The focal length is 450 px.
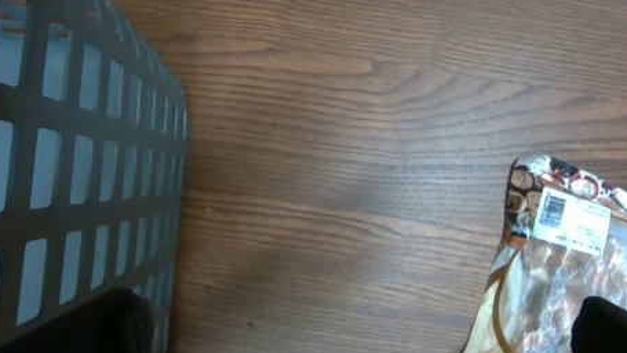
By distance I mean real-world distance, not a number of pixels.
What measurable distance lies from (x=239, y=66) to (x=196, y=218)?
12.6 centimetres

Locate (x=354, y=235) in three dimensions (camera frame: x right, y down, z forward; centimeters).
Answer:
(3.4, 4.6, 35.8)

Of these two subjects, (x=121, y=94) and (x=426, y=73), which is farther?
(x=426, y=73)

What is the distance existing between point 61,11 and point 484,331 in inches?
13.19

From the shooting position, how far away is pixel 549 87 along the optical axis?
348mm

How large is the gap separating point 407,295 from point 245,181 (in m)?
0.157

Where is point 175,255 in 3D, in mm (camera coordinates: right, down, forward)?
(-106, 61, 364)

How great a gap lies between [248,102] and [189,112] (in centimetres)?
4.8

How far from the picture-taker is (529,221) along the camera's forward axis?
0.327 meters

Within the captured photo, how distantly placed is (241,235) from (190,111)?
0.352ft

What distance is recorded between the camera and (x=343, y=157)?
359 mm

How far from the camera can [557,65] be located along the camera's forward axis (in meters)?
0.348

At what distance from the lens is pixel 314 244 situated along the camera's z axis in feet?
1.181

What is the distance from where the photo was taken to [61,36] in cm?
15.2

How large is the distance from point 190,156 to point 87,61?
0.198 metres

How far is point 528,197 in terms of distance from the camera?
0.331m

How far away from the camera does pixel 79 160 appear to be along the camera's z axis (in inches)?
6.75

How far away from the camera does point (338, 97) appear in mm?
361

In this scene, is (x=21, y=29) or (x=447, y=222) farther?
(x=447, y=222)

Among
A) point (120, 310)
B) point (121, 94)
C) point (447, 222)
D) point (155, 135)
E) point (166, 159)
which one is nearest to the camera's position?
point (120, 310)

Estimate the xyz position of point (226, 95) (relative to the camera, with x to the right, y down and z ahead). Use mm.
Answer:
(-69, -65, 367)

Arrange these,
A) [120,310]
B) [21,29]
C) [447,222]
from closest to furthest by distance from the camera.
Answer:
1. [120,310]
2. [21,29]
3. [447,222]
